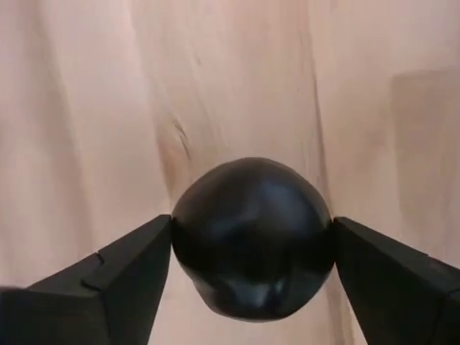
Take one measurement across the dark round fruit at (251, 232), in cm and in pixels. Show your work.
Actual size ~ 5.3 cm
Edges: (211, 169), (300, 308)
Size in pixels = sqrt((300 - 211)**2 + (308 - 169)**2) = 165 px
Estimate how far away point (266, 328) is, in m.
0.189
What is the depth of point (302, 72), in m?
0.171
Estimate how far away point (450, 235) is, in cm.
20.1
